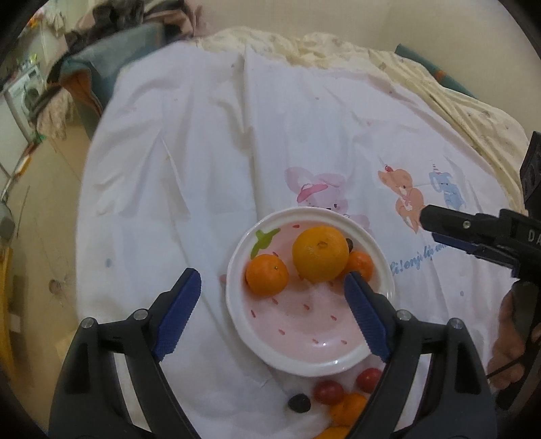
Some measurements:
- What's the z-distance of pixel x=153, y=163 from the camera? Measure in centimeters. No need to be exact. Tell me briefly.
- Relative to the camera, pixel x=153, y=163 sits at a depth of 26 centimeters.
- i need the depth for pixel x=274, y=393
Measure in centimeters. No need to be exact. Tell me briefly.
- Pixel x=274, y=393 appears at a camera distance of 16 centimeters.
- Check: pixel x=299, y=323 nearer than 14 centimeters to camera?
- no
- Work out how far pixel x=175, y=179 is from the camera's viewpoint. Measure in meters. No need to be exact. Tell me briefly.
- The distance from the camera to pixel x=175, y=179 is 0.25 meters.
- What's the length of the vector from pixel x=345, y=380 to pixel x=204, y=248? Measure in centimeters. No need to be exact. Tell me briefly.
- The distance separating pixel x=345, y=380 and pixel x=204, y=248 is roughly 22 centimeters.
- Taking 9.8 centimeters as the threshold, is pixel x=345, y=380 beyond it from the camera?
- yes
